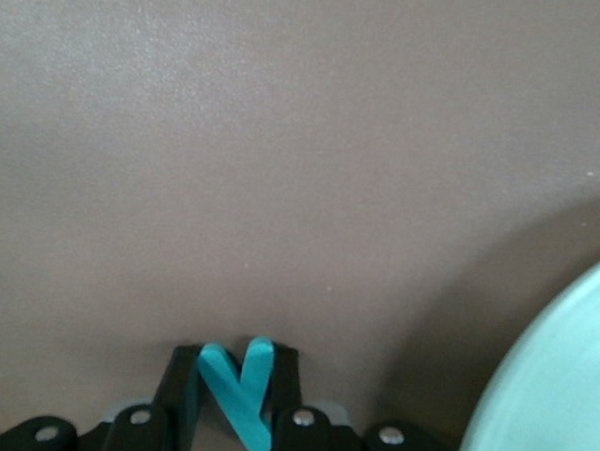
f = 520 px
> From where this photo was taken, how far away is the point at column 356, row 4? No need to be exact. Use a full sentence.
The distance between the camera and the point at column 356, row 4 comes out to 0.16 m.
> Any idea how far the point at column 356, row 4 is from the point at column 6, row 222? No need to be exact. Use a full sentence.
A string stretched from the point at column 356, row 4 to the point at column 6, row 222 would measure 0.13 m.
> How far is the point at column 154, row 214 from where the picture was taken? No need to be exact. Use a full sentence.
The distance from the camera to the point at column 154, row 214 is 0.16 m.
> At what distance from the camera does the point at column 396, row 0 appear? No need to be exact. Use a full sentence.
Along the camera's viewing axis, the point at column 396, row 0 is 0.16 m out.
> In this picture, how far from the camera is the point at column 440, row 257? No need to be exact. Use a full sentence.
The point at column 440, row 257 is at a depth of 0.16 m.
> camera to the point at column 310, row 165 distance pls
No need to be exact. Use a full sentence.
From the look of it, the point at column 310, row 165 is 0.16 m from the camera.
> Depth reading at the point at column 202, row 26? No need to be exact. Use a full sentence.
From the look of it, the point at column 202, row 26 is 0.16 m from the camera.
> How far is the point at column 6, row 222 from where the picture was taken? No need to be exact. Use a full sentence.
Relative to the camera, the point at column 6, row 222 sits at a depth of 0.16 m.
